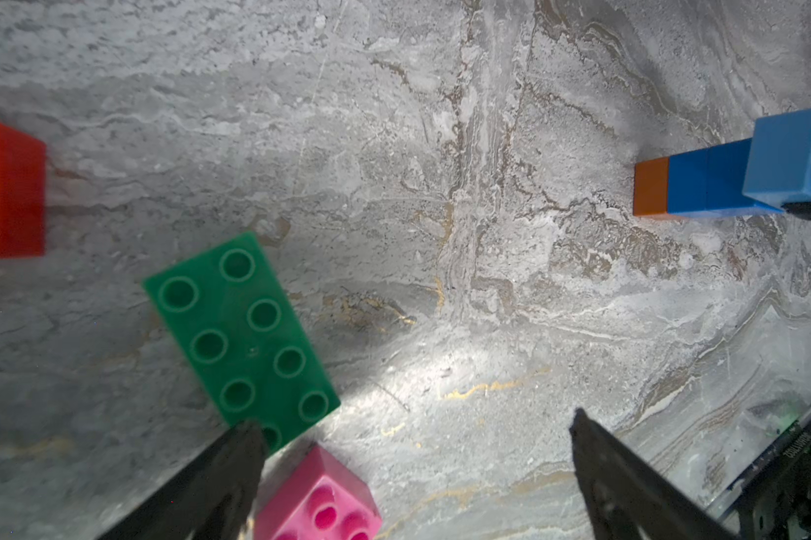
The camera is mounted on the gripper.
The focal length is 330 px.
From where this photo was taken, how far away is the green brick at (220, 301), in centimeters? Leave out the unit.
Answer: 9.8
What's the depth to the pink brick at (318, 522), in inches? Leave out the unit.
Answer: 4.4
